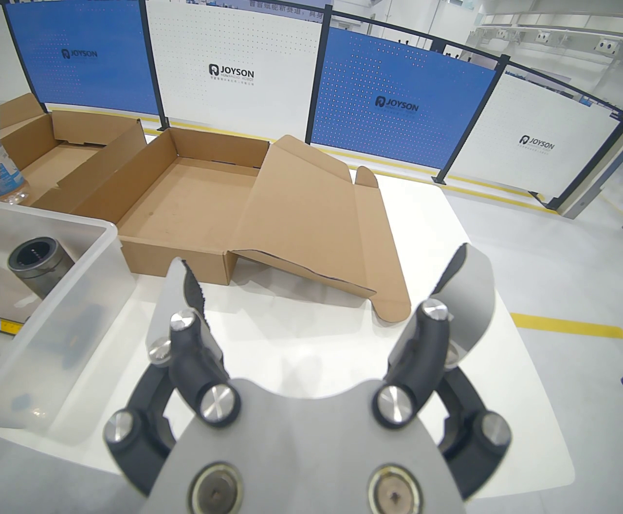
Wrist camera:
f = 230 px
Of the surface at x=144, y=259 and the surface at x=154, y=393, the surface at x=154, y=393 is higher.
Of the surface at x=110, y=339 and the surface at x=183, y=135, the surface at x=110, y=339 is lower.
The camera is 11.0 inches above the work surface.
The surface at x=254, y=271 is 0.0 inches above the work surface.
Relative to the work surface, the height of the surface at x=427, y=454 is 8.5 inches.
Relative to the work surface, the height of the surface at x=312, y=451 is 8.3 inches.
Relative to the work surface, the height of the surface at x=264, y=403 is 8.2 inches.
